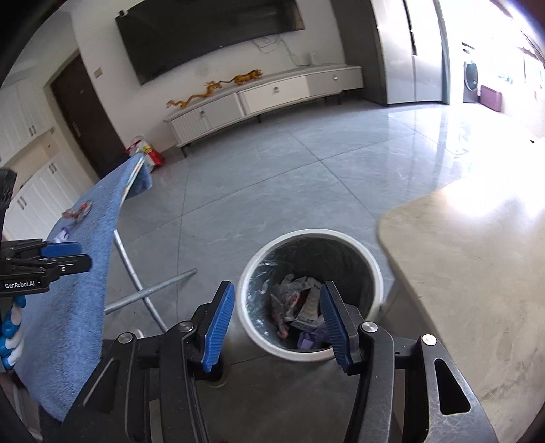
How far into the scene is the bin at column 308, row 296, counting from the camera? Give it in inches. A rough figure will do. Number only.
17

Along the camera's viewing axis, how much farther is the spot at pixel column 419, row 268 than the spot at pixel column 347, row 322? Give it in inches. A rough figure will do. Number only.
3

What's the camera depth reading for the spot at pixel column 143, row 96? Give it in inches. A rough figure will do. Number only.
52

